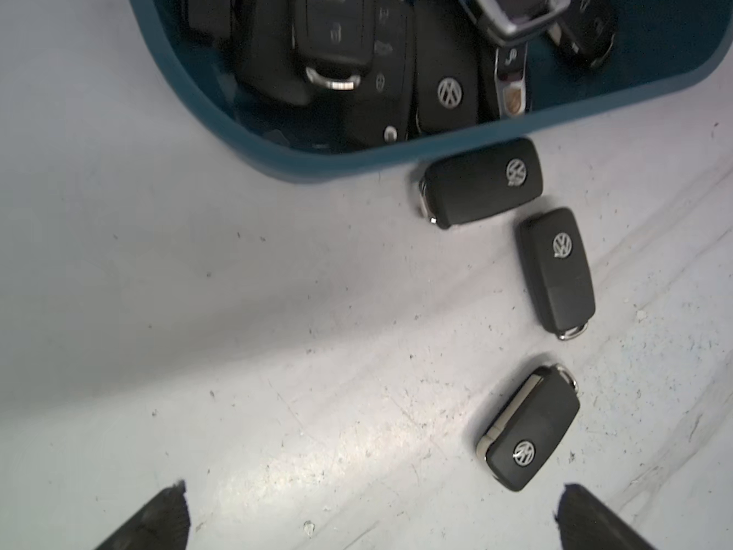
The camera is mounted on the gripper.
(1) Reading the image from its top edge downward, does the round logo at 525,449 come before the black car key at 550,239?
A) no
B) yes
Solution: A
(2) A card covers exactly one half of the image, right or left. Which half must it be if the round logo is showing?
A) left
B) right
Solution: A
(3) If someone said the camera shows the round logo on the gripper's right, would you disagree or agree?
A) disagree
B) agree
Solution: B
